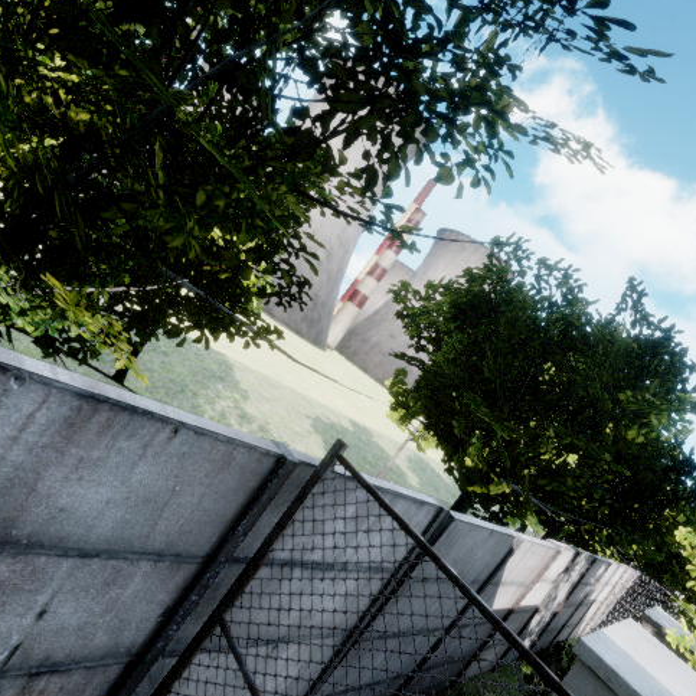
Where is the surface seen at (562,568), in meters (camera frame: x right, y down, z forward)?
(5.32, 5.45, 11.94)

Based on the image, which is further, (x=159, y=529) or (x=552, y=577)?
(x=552, y=577)

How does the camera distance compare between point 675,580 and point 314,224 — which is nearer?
point 675,580

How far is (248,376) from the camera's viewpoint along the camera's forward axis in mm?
24097

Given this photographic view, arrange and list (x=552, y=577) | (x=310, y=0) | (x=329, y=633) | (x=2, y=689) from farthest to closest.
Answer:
(x=552, y=577), (x=310, y=0), (x=329, y=633), (x=2, y=689)

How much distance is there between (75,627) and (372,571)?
3.13 meters

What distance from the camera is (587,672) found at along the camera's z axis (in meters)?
5.49

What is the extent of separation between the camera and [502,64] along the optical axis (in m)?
3.22

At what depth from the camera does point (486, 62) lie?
125 inches

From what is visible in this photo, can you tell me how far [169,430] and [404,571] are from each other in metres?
4.08

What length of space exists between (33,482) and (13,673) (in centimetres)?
144

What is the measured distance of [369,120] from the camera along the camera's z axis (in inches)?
99.4

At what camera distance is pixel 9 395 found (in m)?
2.05

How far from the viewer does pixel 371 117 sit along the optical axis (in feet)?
8.34

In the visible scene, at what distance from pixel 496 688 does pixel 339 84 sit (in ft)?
44.9

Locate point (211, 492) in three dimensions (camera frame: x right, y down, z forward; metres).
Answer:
(-0.93, 0.96, 3.13)

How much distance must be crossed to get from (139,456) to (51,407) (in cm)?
60

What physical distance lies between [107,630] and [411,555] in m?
3.45

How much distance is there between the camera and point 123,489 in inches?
105

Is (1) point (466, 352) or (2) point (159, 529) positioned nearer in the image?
(2) point (159, 529)

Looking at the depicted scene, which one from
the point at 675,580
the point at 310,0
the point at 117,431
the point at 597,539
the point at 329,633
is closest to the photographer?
the point at 117,431

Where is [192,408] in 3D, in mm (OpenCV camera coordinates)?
(-4957, 1899, 14594)

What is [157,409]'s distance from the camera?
2612mm
